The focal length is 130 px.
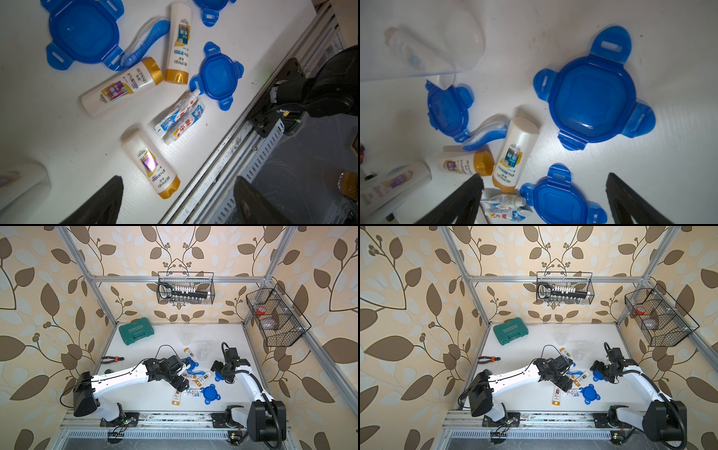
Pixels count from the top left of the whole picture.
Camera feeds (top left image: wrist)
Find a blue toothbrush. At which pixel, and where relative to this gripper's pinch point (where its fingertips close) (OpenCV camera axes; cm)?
(149,42), offset (-4.7, -15.3, 10.3)

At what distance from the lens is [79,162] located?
0.190m

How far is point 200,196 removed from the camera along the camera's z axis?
25.4 cm

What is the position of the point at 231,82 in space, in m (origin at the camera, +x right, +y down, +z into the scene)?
(0.109, -0.056, 0.254)

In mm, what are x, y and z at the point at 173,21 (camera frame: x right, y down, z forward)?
(-8, -137, 202)

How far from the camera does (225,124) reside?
265 mm

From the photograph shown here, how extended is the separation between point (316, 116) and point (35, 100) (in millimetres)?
445

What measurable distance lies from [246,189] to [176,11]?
238 mm

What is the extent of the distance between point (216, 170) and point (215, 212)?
0.274ft

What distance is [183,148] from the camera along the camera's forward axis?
24.0 cm

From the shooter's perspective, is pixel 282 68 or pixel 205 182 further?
pixel 282 68

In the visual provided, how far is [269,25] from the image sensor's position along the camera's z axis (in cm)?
28.5

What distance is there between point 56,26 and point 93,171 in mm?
199

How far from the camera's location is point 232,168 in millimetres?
272

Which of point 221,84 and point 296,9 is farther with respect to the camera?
point 296,9

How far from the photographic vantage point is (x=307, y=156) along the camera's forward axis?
0.347 metres

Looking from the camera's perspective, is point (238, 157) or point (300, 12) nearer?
point (238, 157)

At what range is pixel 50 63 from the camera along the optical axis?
171 millimetres
